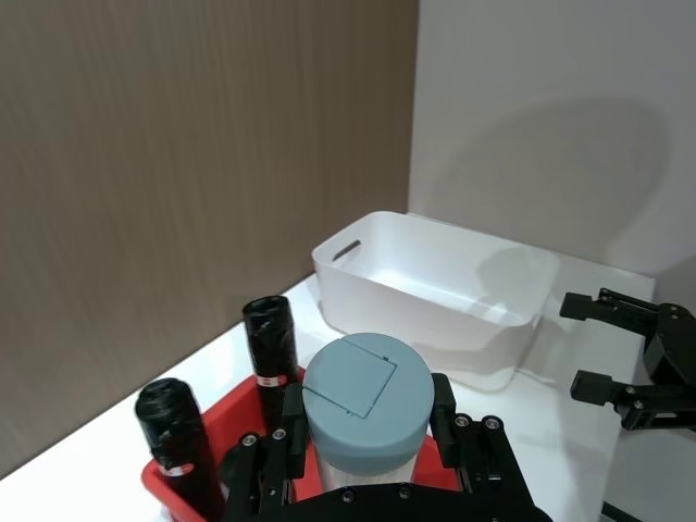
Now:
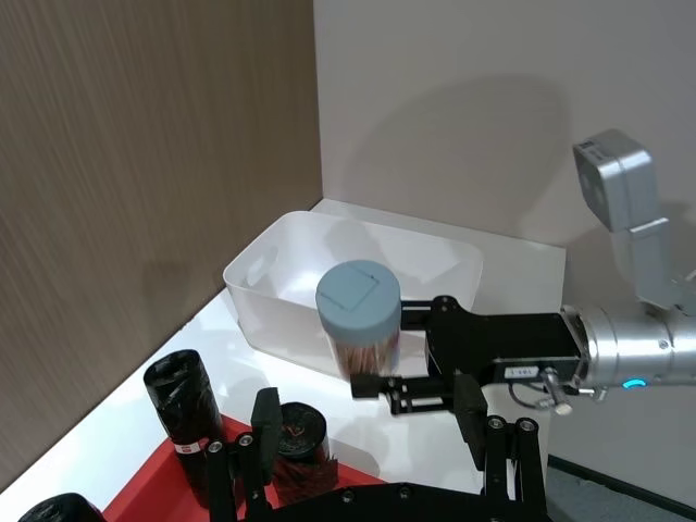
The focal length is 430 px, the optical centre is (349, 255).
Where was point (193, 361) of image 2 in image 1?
[283, 304]
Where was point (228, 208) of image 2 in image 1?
[322, 203]
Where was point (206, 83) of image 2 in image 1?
[318, 89]
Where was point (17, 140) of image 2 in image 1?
[174, 116]
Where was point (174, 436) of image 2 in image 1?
[259, 366]
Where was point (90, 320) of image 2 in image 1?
[199, 275]
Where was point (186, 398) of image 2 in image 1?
[273, 333]
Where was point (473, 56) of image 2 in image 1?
[568, 79]
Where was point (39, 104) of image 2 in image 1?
[193, 90]
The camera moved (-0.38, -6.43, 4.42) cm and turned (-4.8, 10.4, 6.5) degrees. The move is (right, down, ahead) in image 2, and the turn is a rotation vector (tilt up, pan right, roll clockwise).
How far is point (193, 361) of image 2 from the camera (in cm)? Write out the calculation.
In image 1: (283, 304)
Lens distortion: small
With the camera's turn undone = (283, 304) rotated by (4.8, -10.4, -6.5) degrees = (205, 281)
Shift in y = 281 − 361 = -80 px
Pixels from centre = 281 − 255 = 26 px
Depth = (focal length × move down − pixels from centre × move ahead) ÷ shift = (430 × (-6.43) − 26 × 4.42) ÷ (-80) = (-2764.9 − 114.92) ÷ (-80) = -2879.82 ÷ (-80) = 36.0 cm
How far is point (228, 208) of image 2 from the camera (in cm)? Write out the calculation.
In image 1: (322, 203)
Lens distortion: small
With the camera's turn undone = (322, 203) rotated by (4.8, -10.4, -6.5) degrees = (233, 172)
Shift in y = 172 − 208 = -36 px
Pixels from centre = 172 − 255 = -83 px
Depth = (focal length × move down − pixels from centre × move ahead) ÷ shift = (430 × (-6.43) − (-83) × 4.42) ÷ (-36) = (-2764.9 − (-366.86)) ÷ (-36) = -2398.04 ÷ (-36) = 66.6 cm
